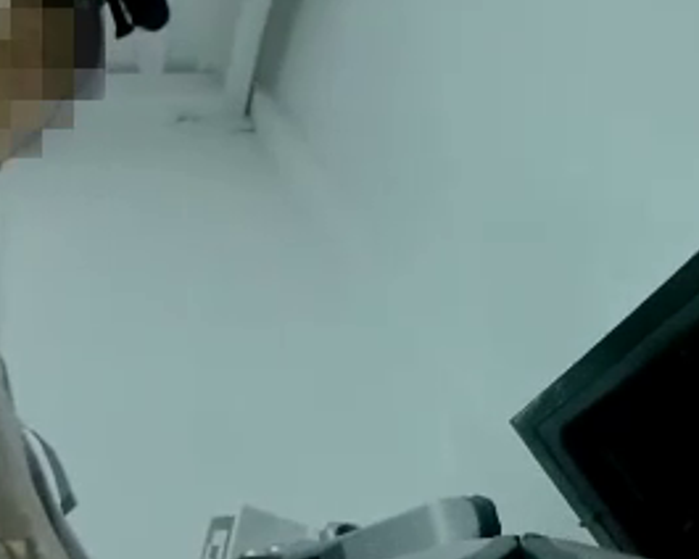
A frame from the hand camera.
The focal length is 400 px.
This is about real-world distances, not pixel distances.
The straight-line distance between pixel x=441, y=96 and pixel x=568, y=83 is 30.8cm.
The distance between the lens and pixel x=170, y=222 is 123.6cm.
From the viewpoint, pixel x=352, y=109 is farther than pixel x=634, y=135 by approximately 65.0cm.
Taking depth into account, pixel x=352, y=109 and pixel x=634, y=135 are 80.2cm apart.
